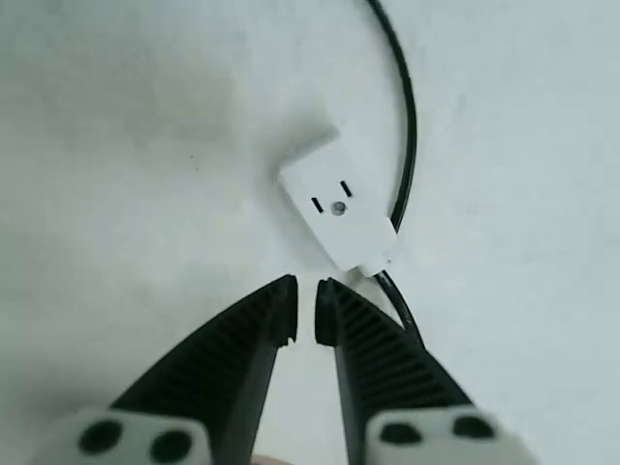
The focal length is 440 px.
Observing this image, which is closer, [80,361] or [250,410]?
[250,410]

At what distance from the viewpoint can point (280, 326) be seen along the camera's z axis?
0.120 metres

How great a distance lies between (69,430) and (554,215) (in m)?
0.200

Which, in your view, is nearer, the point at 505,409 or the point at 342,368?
the point at 342,368

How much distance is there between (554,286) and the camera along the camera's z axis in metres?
0.210

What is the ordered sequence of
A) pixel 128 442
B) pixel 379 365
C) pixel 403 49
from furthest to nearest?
pixel 403 49
pixel 379 365
pixel 128 442

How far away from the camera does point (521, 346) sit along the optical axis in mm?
219

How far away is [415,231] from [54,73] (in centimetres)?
16.9

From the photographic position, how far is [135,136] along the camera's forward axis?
0.620 ft

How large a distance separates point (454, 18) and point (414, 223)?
0.283 feet

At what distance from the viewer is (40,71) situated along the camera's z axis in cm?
18.2

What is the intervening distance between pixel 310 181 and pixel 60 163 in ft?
0.361

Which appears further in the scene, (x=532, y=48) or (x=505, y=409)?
(x=505, y=409)

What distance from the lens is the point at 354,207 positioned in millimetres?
182

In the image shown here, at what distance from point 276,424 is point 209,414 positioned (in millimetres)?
161

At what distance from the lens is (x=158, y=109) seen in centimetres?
18.7

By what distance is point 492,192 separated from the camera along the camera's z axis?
196 millimetres

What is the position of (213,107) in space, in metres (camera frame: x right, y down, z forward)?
(-0.045, -0.054, 0.187)

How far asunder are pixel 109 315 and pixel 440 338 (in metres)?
0.161

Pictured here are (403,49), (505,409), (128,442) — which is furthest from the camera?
(505,409)

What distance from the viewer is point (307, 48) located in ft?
0.595

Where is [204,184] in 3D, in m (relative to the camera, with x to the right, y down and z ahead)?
(-0.051, -0.022, 0.194)

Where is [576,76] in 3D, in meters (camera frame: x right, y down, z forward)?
(0.109, -0.066, 0.184)
